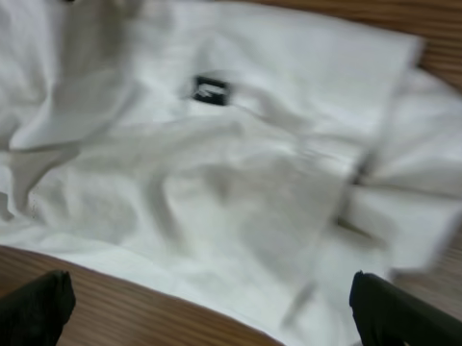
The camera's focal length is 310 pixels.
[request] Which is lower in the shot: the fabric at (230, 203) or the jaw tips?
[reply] the jaw tips
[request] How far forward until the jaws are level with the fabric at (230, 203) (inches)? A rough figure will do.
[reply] ~3 in
